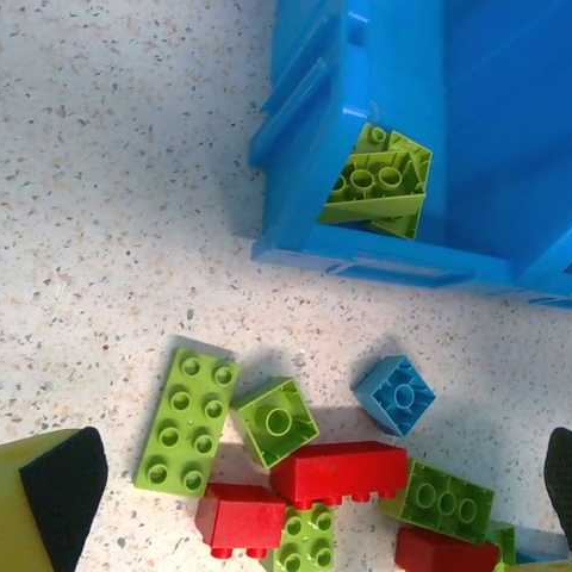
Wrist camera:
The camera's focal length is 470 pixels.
Query: Horizontally in the camera view, the space between the small green brick at [273, 411] and the blue brick at [395, 393] lies on which side of the small green brick at [273, 411], right or left?
Result: right
Query: Tallying items from right to left across the image, does the blue brick at [395, 393] get tallied before the small green brick at [273, 411]?
Result: yes
